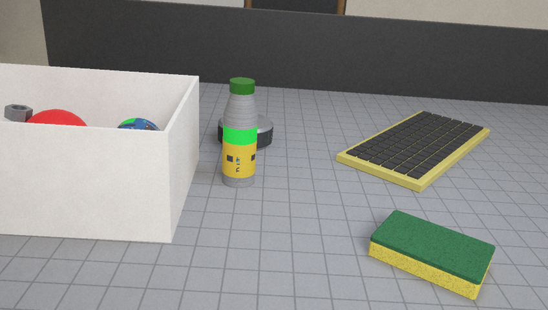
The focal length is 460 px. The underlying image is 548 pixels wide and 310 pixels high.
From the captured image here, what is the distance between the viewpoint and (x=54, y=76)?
0.588 metres

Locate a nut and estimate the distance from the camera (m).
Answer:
(18, 112), 0.536 m

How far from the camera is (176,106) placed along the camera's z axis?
60.6cm

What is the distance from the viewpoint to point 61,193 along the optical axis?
0.437 meters

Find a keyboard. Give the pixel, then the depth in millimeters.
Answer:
(414, 150), 684 millimeters

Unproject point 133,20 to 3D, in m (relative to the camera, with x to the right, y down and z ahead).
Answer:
(-0.291, -0.277, 0.941)

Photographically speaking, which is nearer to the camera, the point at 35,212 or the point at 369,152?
the point at 35,212

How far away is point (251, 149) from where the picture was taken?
1.831ft

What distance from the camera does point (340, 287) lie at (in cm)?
41.9

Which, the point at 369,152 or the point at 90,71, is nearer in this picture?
the point at 90,71

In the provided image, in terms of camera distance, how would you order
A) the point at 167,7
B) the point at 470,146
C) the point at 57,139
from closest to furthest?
the point at 57,139, the point at 470,146, the point at 167,7

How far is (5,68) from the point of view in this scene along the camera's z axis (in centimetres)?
58.3

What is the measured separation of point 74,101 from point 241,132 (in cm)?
23.7

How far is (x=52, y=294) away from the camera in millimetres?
385

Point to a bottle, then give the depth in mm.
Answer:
[240, 134], 543 mm

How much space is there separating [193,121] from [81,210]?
0.179m

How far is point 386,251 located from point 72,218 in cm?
31.1

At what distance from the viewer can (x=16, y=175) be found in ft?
1.406

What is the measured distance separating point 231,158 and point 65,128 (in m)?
0.203

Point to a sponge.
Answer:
(432, 252)

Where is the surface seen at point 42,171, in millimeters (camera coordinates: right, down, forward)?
(-217, 15, 427)
